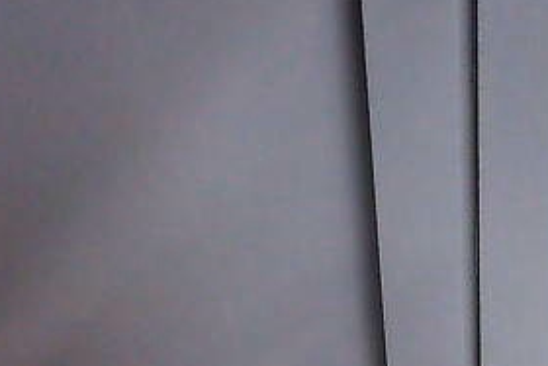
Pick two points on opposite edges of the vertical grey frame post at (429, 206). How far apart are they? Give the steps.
Real span ≈ 2.8 cm
Opposite edges: (375, 208), (472, 206)
Apparent span = √((472 - 375)² + (208 - 206)²) = 97 px
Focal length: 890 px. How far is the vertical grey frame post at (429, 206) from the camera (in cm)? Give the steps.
Distance = focal length · real span / apparent span = 890 · 2.8 / 97 = 25.7 cm
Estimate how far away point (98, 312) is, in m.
0.289
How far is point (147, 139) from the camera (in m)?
0.260
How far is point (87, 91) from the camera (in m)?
0.254
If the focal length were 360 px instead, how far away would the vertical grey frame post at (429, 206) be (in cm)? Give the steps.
Distance = focal length · real span / apparent span = 360 · 2.8 / 97 = 10.4 cm
